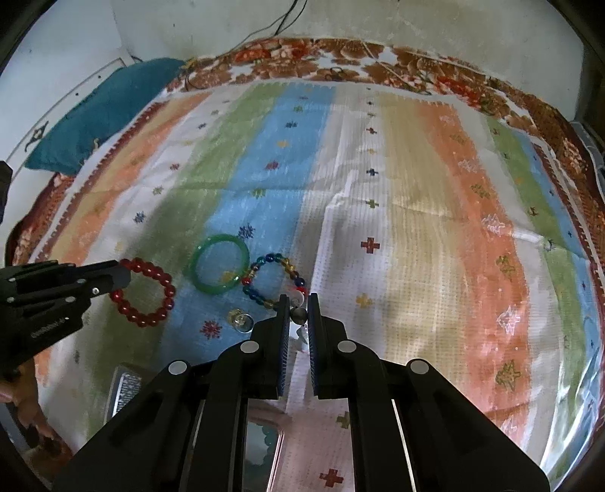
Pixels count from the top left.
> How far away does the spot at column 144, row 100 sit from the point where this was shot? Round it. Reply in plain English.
The camera is 0.54m from the spot at column 144, row 100.
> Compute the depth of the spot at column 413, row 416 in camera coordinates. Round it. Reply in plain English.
Roughly 0.05m.
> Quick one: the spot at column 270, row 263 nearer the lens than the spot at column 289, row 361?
No
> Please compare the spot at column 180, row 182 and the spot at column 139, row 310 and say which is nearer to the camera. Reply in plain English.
Should be the spot at column 139, row 310.
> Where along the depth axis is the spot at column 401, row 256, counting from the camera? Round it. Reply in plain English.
Somewhere near 0.23m.
